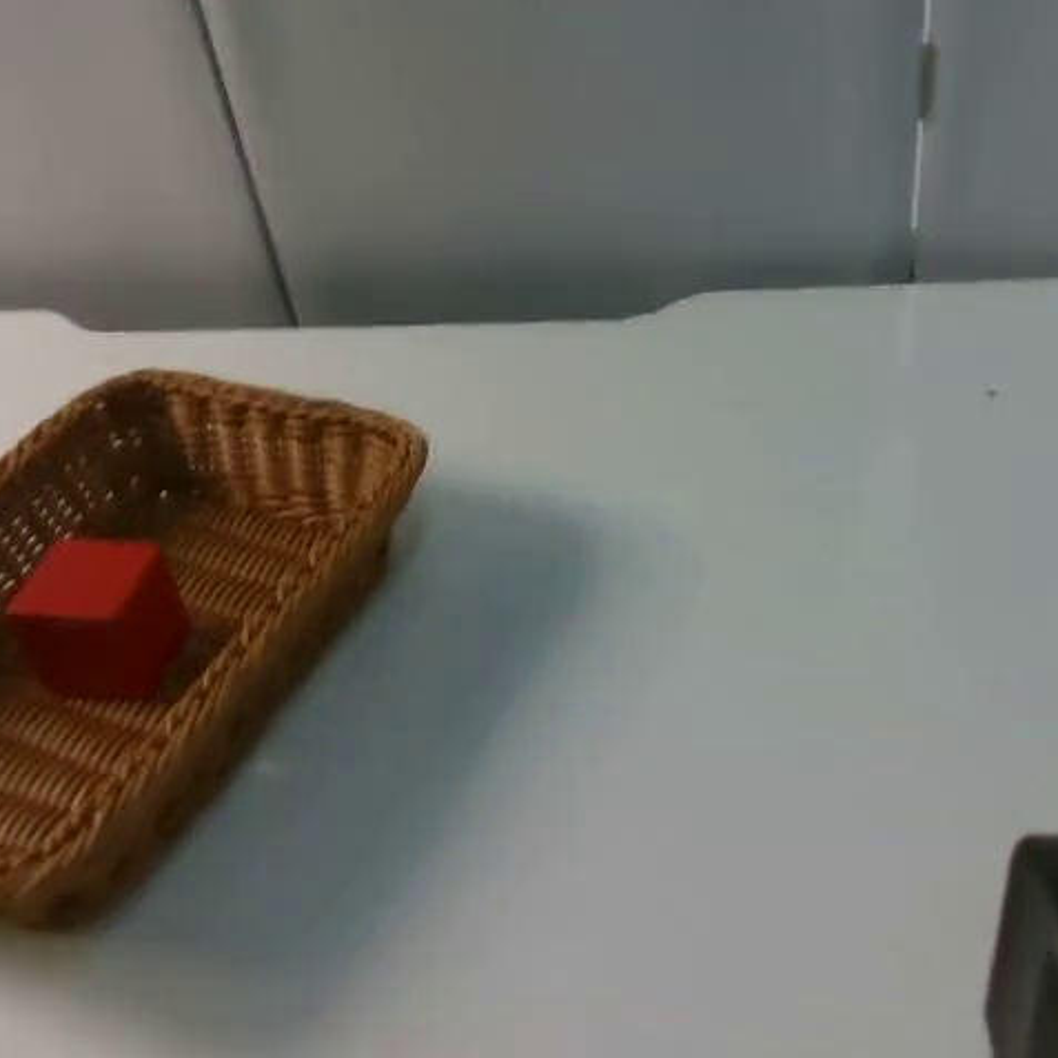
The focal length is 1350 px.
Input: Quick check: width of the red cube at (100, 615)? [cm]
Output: That'd be about 7.4 cm.
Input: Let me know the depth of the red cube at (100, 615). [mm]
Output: 577 mm or so.
